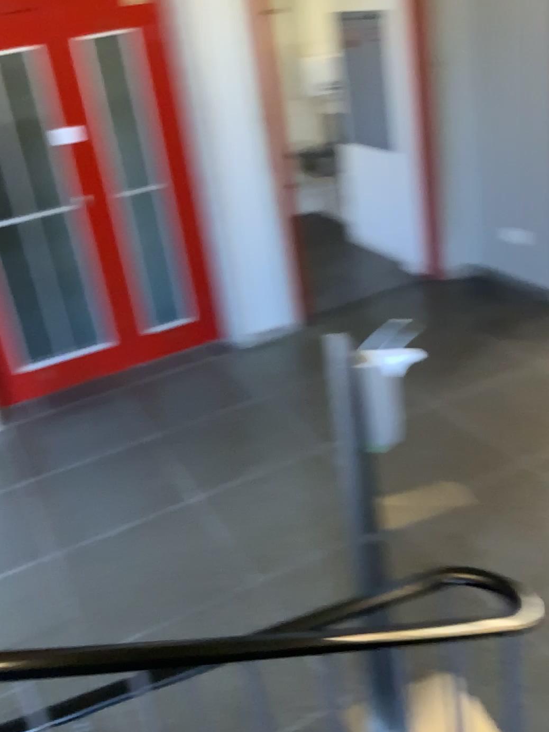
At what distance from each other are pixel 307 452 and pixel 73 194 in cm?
200

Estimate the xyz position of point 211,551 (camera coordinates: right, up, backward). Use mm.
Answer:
(-258, -767, -3550)

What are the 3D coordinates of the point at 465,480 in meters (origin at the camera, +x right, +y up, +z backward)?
(0.83, -0.49, -3.70)

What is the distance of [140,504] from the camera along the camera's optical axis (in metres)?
3.94

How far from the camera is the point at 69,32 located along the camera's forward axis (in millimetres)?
4554

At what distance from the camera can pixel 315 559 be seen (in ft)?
11.2

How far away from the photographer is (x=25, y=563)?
12.0ft

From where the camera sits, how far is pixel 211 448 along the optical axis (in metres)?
4.29

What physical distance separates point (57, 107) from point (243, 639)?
151 inches

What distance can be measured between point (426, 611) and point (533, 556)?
0.70 meters

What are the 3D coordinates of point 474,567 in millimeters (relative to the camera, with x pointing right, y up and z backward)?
(716, -723, -3083)

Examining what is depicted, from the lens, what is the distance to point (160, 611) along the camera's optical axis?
3.27 meters

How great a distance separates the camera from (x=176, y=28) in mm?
4625

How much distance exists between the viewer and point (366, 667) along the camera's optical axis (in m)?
2.73

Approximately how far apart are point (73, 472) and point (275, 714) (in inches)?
76.8

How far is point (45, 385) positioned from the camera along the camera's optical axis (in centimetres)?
497

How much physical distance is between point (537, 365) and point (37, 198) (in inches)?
114
